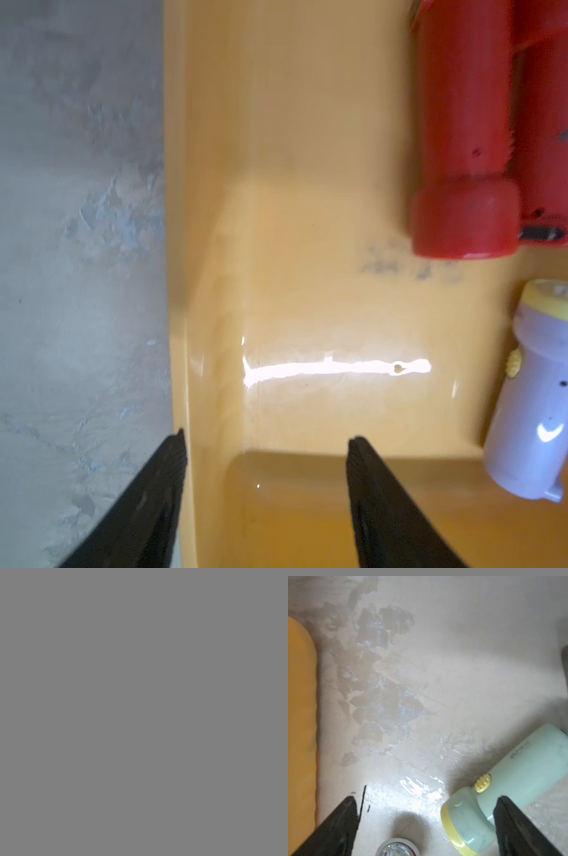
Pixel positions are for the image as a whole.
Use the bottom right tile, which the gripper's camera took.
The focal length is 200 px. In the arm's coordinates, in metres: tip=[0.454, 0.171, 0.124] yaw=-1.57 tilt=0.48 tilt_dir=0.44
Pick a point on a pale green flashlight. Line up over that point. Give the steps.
Pale green flashlight: pixel (521, 768)
Where the gripper would land: (450, 749)
Error right in the picture ≈ 0.061 m
Error up in the picture ≈ -0.002 m
Picture right, in the arm's axes = (cos(yaw), sin(yaw)) = (cos(-1.57), sin(-1.57)) = (0.001, -1.000)
Picture up, in the arm's axes = (-sin(yaw), cos(yaw)) = (1.000, 0.001)
Move = error right × picture right + error up × picture up = 0.061 × (0.001, -1.000) + (-0.002) × (1.000, 0.001) = (-0.002, -0.061) m
Goal = tip + move = (0.454, 0.171) + (-0.002, -0.061) = (0.452, 0.110) m
Length of the move = √((-0.002)² + (-0.061)²) = 0.061 m
Lined up to begin with (within 0.02 m)? 0.061 ≥ 0.02, so no
